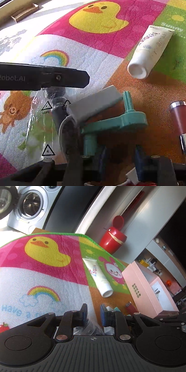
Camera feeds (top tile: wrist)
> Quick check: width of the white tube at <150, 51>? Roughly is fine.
0.03 m
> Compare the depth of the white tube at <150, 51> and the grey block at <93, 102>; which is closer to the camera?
the grey block
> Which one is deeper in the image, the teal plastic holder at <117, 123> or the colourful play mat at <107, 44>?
the colourful play mat
